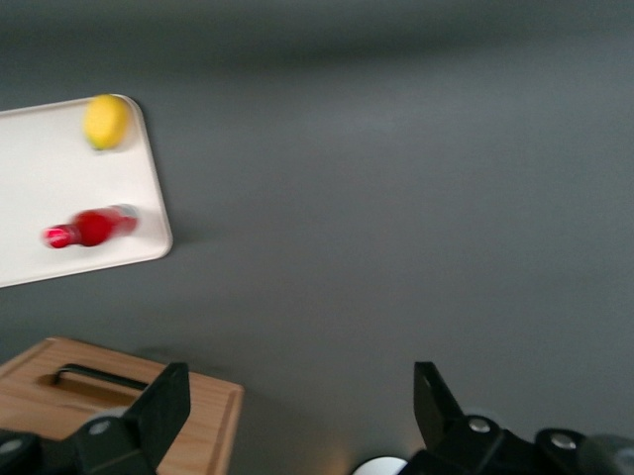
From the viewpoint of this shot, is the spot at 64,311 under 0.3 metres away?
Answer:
no
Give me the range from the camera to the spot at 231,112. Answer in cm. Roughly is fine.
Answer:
About 61 centimetres from the camera.
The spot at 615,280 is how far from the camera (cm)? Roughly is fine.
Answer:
71 centimetres from the camera.
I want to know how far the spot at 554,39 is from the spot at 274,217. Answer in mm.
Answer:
My estimate is 555 millimetres.
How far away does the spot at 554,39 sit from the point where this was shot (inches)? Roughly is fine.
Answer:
It's about 25 inches away.
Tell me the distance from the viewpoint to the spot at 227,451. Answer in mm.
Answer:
500 millimetres or so.
